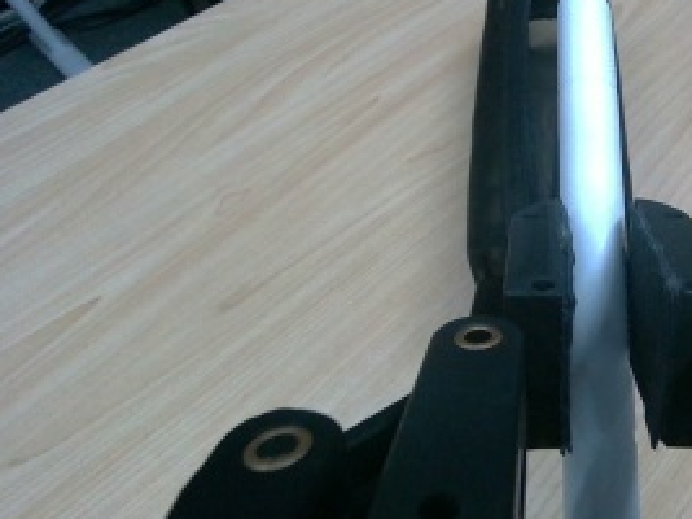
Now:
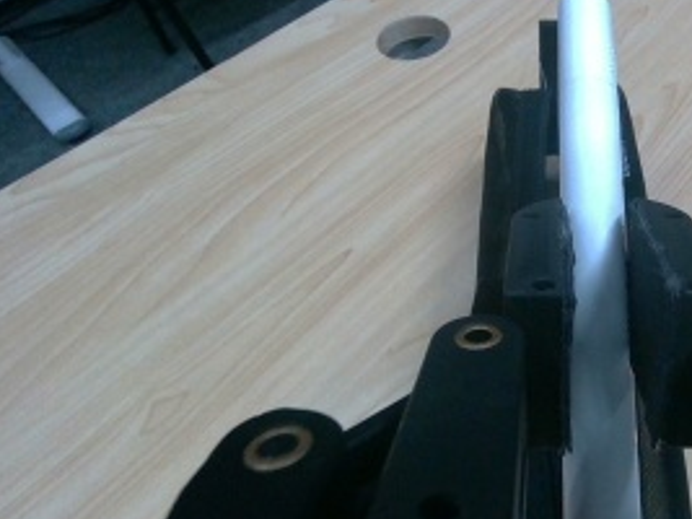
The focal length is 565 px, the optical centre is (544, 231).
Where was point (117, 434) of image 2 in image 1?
[196, 215]
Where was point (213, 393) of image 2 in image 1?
[270, 189]
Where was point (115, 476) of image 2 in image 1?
[196, 240]
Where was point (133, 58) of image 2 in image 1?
hidden
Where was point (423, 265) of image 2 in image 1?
[437, 106]
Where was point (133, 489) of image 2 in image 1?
[210, 247]
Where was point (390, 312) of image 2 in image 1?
[410, 136]
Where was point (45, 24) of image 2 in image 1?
[90, 16]
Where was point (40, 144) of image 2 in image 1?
hidden
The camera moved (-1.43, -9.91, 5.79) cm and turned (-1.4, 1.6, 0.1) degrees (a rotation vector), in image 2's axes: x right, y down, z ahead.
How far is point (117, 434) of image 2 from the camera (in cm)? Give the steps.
In image 1: (196, 215)
Lens distortion: small
With the camera's turn undone = (196, 215) rotated by (1.4, -1.6, -0.1) degrees = (173, 201)
Shift in y = 201 − 434 = -233 px
Pixels from centre = 201 − 231 = -30 px
Depth = (focal length × move down − pixels from centre × move ahead) / shift = (565 × (-9.91) − (-30) × 5.79) / (-233) = (-5599.15 − (-173.7)) / (-233) = -5425.45 / (-233) = 23.3 cm
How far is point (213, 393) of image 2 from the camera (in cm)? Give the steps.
In image 1: (270, 189)
Lens distortion: small
With the camera's turn undone = (270, 189) rotated by (1.4, -1.6, -0.1) degrees = (250, 175)
Shift in y = 175 − 393 = -218 px
Pixels from centre = 175 − 231 = -56 px
Depth = (focal length × move down − pixels from centre × move ahead) / shift = (565 × (-9.91) − (-56) × 5.79) / (-218) = (-5599.15 − (-324.24)) / (-218) = -5274.91 / (-218) = 24.2 cm
